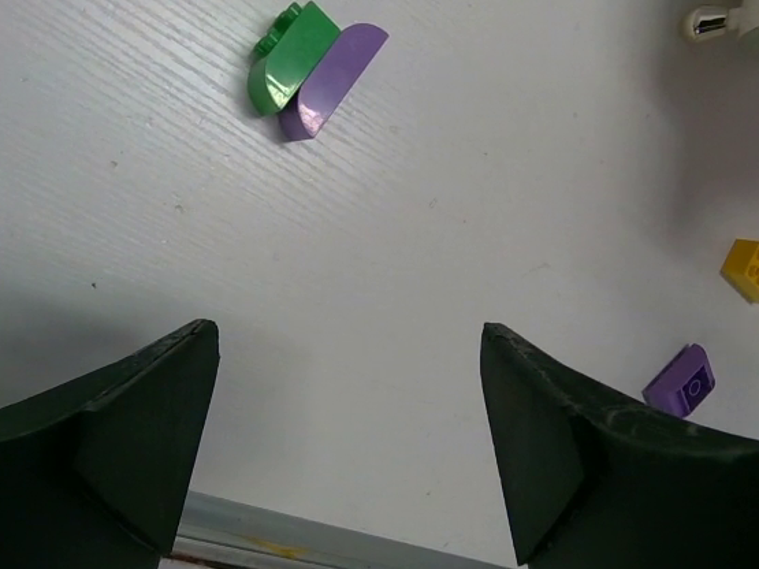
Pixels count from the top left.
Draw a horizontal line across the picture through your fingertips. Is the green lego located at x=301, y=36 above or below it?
above

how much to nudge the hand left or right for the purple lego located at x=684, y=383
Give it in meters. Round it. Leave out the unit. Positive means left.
-0.26

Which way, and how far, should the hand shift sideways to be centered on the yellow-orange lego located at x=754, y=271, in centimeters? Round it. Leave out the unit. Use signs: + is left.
-32

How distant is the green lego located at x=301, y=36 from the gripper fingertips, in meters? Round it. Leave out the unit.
0.15

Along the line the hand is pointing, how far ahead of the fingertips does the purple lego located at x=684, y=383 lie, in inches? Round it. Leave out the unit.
5

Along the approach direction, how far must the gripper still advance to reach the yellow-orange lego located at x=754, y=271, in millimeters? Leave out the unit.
198

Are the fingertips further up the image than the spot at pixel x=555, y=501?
yes

